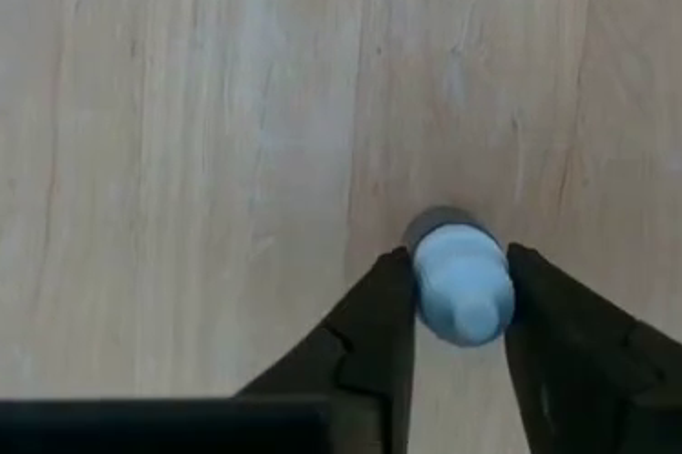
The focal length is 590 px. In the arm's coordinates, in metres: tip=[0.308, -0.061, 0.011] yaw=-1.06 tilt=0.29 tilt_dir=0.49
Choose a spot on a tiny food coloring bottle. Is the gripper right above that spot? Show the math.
Tiny food coloring bottle: pixel (458, 281)
Going straight down, the gripper lands at: (451, 266)
Gap right in the picture ≈ -0.001 m
Gap up in the picture ≈ 0.002 m
Picture right, in the arm's axes = (cos(yaw), sin(yaw)) = (cos(-1.06), sin(-1.06)) = (0.489, -0.872)
Picture up, in the arm's axes = (-sin(yaw), cos(yaw)) = (0.872, 0.489)
Move = gap right * picture right + gap up * picture up = -0.001 * (0.489, -0.872) + 0.002 * (0.872, 0.489) = (0.001, 0.002) m
Goal = tip + move = (0.308, -0.061) + (0.001, 0.002) = (0.309, -0.059) m
Distance to move = sqrt(0.001^2 + 0.002^2) = 0.002 m
Lined up (within 0.02 m)? 0.002 < 0.02, so yes
